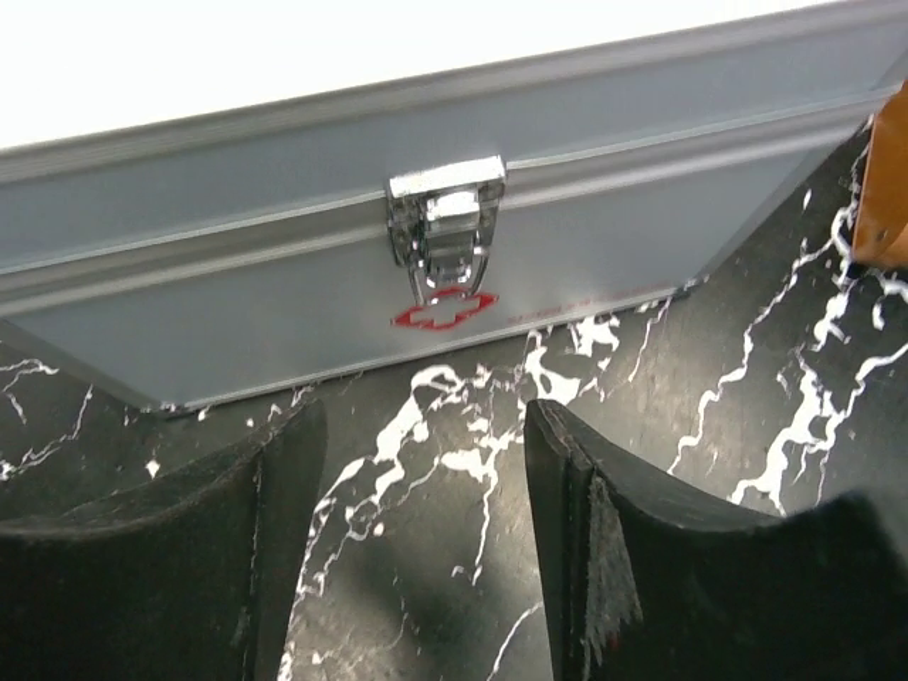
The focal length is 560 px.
distance from fingertips to the chrome latch:
5.2cm
